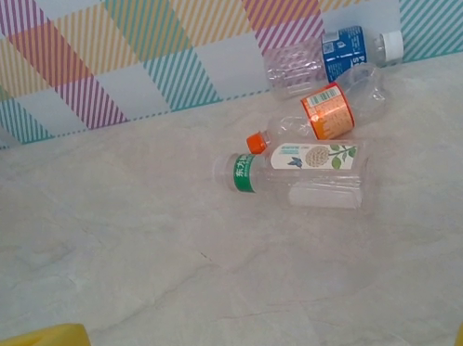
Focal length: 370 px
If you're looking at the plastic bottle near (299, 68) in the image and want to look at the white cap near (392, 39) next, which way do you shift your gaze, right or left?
Right.
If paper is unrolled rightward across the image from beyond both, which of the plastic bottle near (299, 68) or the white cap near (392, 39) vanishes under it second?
The white cap.
